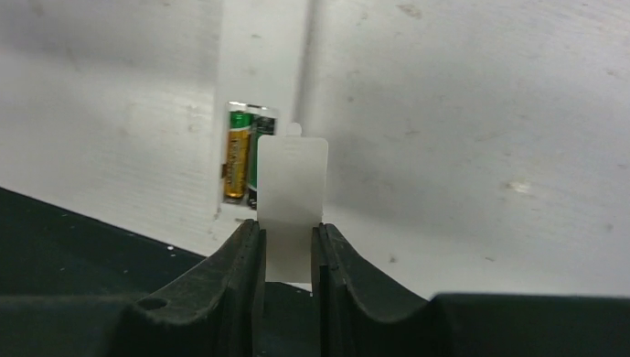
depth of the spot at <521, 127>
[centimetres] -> Roughly 18.7 cm.
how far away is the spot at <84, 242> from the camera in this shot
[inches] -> Maybe 9.0 in.
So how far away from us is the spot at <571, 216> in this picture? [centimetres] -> I'd say 20.2 cm.
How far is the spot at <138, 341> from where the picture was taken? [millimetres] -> Maybe 39 mm.
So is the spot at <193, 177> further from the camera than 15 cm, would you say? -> Yes
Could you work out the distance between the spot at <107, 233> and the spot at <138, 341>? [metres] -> It comes to 0.215 m.
